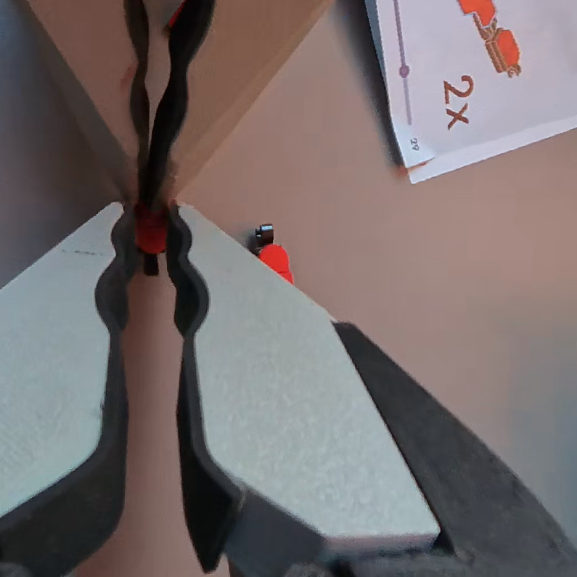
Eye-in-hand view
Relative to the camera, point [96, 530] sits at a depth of 7 cm.
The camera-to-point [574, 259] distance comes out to 21 cm.
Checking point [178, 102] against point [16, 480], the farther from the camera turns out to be point [178, 102].
